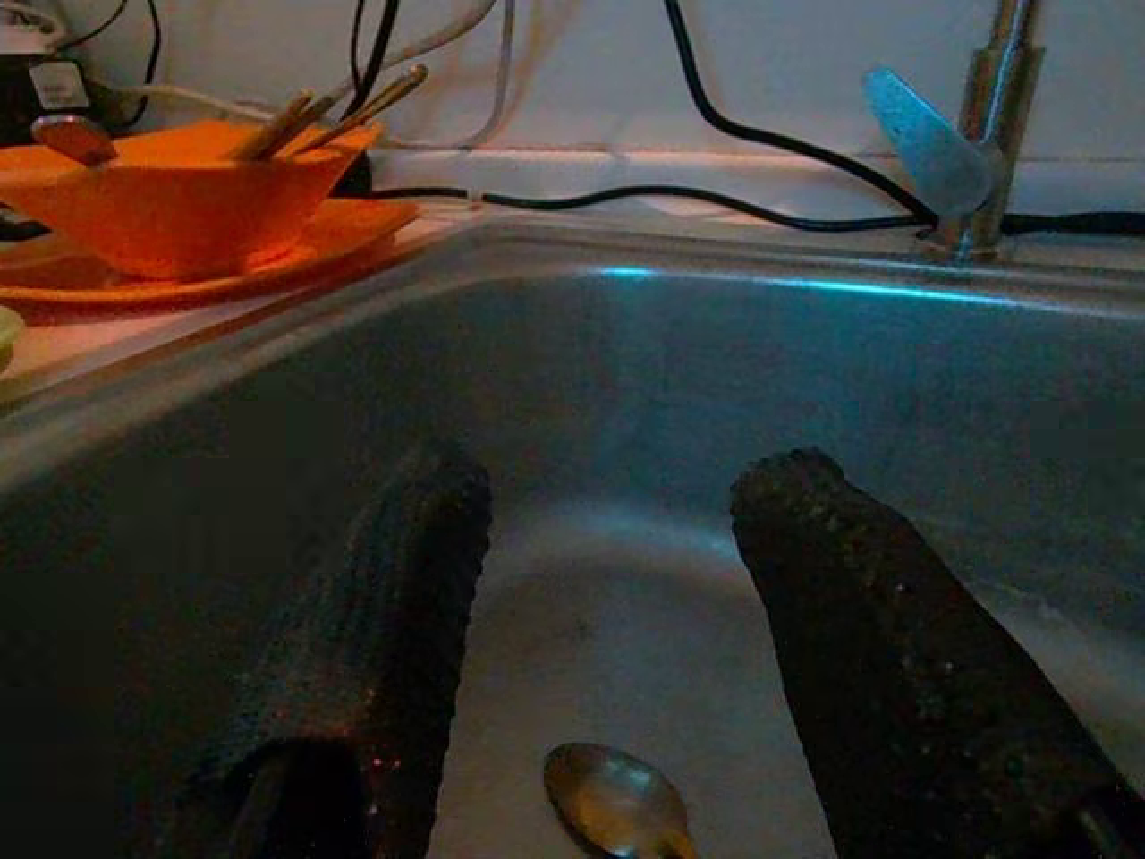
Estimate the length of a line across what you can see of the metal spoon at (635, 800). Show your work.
True size ≈ 5.6 cm
Edges: (550, 800), (684, 800)
Apparent size = 684 − 550 = 134 px
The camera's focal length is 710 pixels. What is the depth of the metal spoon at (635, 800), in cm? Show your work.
Distance = focal length × true size / apparent size = 710 × 5.6 / 134 = 29.7 cm
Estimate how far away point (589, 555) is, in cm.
40.0
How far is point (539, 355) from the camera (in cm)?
37.6
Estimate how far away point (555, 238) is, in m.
0.402
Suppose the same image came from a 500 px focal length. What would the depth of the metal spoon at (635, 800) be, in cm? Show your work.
Distance = focal length × true size / apparent size = 500 × 5.6 / 134 = 20.9 cm
